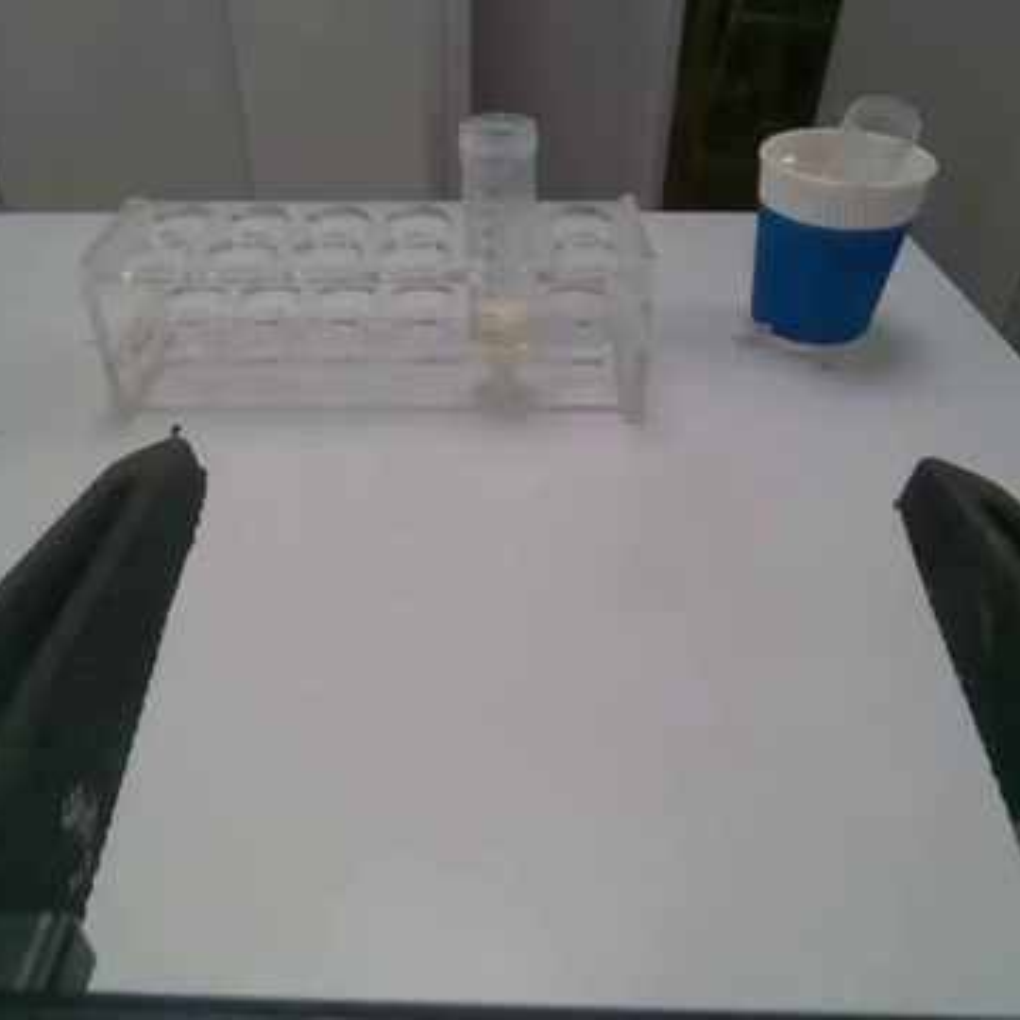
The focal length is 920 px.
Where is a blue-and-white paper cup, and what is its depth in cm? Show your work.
Pixel: (831, 222)
Edge pixels: (836, 343), (848, 133)
Size in pixels = √((848 − 836)² + (343 − 133)²) = 210 px
Physical size ≈ 9.9 cm
Depth = focal length × physical size / size in pixels = 920 × 9.9 / 210 = 43.4 cm
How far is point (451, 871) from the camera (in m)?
0.25
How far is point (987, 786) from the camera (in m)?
0.27
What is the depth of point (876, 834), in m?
0.25
